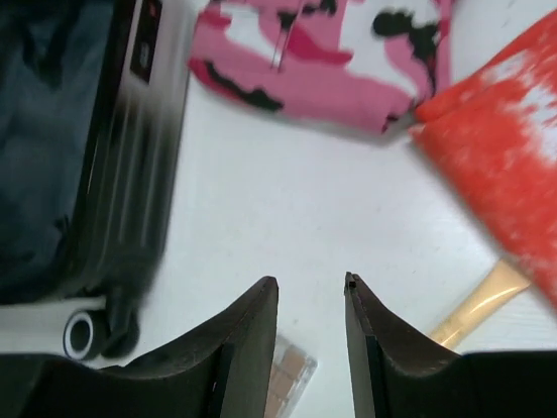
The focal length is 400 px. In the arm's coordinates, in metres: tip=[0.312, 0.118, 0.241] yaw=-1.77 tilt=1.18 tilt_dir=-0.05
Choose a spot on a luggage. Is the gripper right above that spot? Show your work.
Luggage: pixel (93, 215)
Spot straight below the gripper: (407, 319)
Gap right in the image ≈ -0.245 m
Gap up in the image ≈ 0.089 m
Image right, in the arm's axes = (cos(yaw), sin(yaw)) = (cos(-1.77), sin(-1.77)) = (-0.198, -0.980)
Image up, in the arm's axes = (-sin(yaw), cos(yaw)) = (0.980, -0.198)
Move = gap right × image right + gap up × image up = -0.245 × (-0.198, -0.980) + 0.089 × (0.980, -0.198) = (0.136, 0.222) m
Target = tip + move = (0.312, 0.118) + (0.136, 0.222) = (0.448, 0.340) m
Distance to move = √(0.136² + 0.222²) = 0.260 m
Lined up (within 0.02 m)? 0.260 ≥ 0.02, so no
